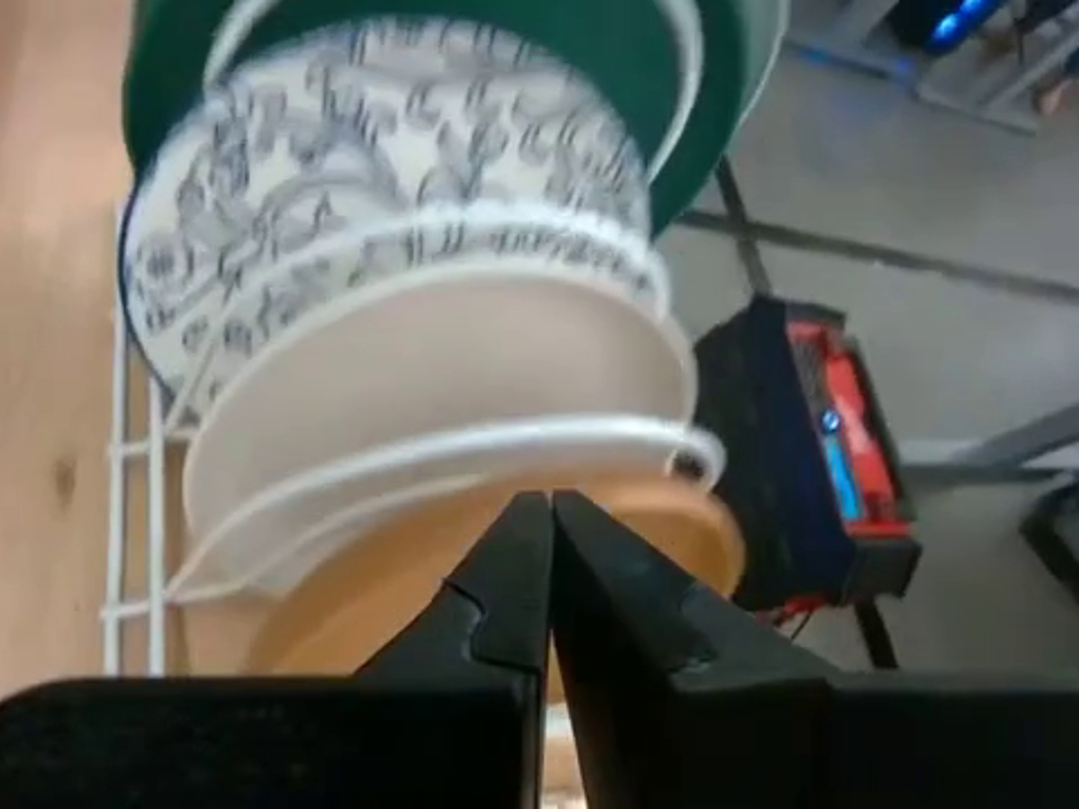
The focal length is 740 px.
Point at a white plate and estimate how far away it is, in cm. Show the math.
Pixel: (470, 344)
Edge pixels: (201, 430), (659, 319)
Size in pixels = √((659 − 201)² + (430 − 319)²) = 471 px
Actual size ≈ 15.2 cm
Depth = focal length × actual size ÷ size in pixels = 740 × 15.2 ÷ 471 = 23.9 cm
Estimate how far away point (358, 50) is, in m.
0.237
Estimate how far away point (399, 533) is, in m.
0.199
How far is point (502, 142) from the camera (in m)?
0.280
